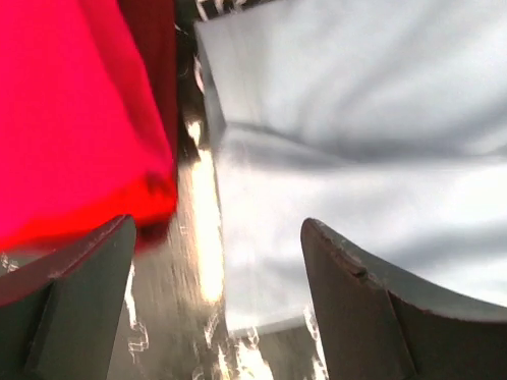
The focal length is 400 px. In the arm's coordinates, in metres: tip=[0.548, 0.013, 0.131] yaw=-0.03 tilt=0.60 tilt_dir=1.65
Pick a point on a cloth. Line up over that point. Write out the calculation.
Cloth: at (376, 105)
Going straight down, the gripper lands at: (230, 159)
Error right in the picture ≈ 0.086 m
Error up in the picture ≈ 0.037 m
Picture right, in the arm's axes = (cos(yaw), sin(yaw)) = (cos(-0.03), sin(-0.03)) = (1.000, -0.030)
Picture up, in the arm's axes = (-sin(yaw), cos(yaw)) = (0.030, 1.000)
Move = error right · picture right + error up · picture up = 0.086 · (1.000, -0.030) + 0.037 · (0.030, 1.000) = (0.087, 0.034) m
Goal = tip + move = (0.548, 0.013) + (0.087, 0.034) = (0.635, 0.047) m
Length of the move = √(0.087² + 0.034²) = 0.093 m
Lined up to begin with (within 0.02 m)? 0.093 ≥ 0.02, so no
